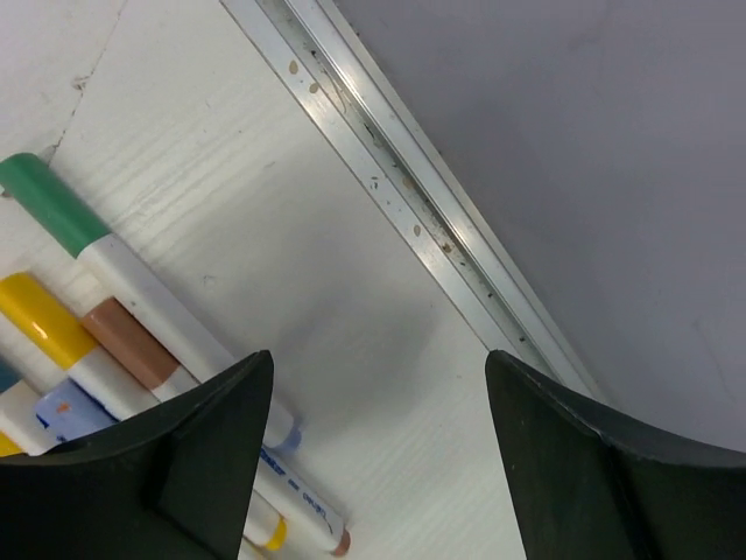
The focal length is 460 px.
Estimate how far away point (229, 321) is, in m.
0.153
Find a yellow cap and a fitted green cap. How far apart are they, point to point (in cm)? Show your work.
Yellow cap: at (29, 306), depth: about 13.1 cm
Fitted green cap: at (32, 183), depth: about 12.9 cm
Gap across the image: about 3.5 cm
Depth gap = 13.1 - 12.9 = 0.2 cm
Distance = sqrt(gap across the image^2 + depth gap^2) = sqrt(3.5^2 + 0.2^2) = 3.5 cm
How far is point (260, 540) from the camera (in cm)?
16.0
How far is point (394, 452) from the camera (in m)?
0.183
